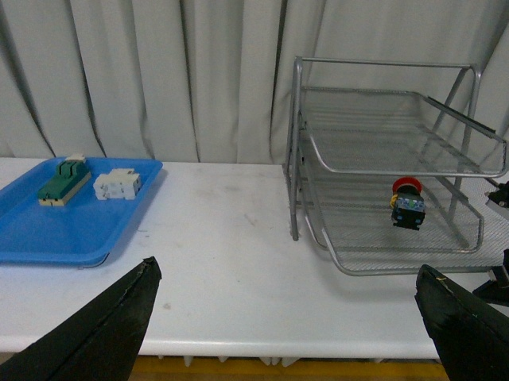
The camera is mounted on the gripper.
[request] Which object lies further away from the lens, the blue tray near 71,223 or the rack near 382,128?
[reply] rack
[request] how long the green-and-cream block near 62,181 in real life
(in inches)
[reply] 4.9
[request] Would the white block near 118,184 go between two walls 7 in apart? Write 1 for yes and 0 for no.
[reply] 1
